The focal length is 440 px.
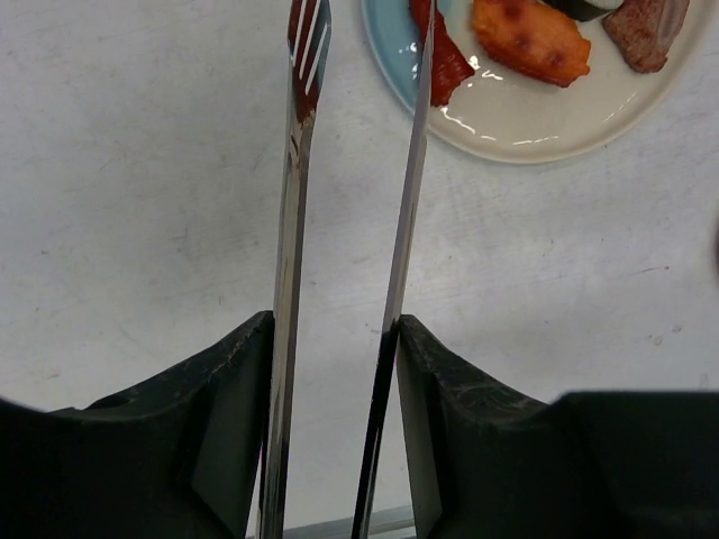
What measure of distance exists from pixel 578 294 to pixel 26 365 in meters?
0.41

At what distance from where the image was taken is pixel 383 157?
0.29 meters

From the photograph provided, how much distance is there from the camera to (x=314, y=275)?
1.014 feet

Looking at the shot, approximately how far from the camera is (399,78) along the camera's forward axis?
0.885ft

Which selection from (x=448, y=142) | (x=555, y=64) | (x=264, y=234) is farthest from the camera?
(x=264, y=234)

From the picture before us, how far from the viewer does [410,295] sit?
0.31 meters

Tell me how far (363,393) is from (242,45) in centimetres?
25.2

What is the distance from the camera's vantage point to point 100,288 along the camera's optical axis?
31.1 cm

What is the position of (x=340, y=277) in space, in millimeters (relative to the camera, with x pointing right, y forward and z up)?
(-7, 310, -3)

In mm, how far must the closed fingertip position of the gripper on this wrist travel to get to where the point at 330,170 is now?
165

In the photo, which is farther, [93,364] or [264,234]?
[93,364]

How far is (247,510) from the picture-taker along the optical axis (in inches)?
4.42

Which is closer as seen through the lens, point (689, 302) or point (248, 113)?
point (248, 113)

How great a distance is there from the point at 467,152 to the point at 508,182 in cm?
3.4

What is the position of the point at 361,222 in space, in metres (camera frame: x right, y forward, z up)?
(0.007, 0.300, 0.034)

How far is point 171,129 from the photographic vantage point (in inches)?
11.19

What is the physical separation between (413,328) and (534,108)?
221 mm

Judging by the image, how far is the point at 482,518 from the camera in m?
0.06

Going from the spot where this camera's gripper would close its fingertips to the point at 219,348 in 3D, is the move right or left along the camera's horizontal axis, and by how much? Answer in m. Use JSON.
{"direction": "left", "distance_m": 0.027}

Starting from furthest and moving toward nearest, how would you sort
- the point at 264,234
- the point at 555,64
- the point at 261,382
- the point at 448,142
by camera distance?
the point at 264,234 > the point at 448,142 > the point at 555,64 > the point at 261,382

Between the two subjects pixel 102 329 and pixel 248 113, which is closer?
pixel 248 113

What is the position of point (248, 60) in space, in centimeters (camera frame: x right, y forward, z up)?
(-6.4, 27.4, 13.4)

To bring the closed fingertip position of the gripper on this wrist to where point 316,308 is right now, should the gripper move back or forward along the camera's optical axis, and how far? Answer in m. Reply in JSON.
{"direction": "forward", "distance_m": 0.166}

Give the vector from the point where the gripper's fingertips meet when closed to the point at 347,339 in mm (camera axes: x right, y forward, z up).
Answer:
(3, 172, -31)

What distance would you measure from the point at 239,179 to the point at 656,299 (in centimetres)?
30.5

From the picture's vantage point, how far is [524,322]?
0.32 m

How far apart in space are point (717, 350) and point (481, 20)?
29.1 cm
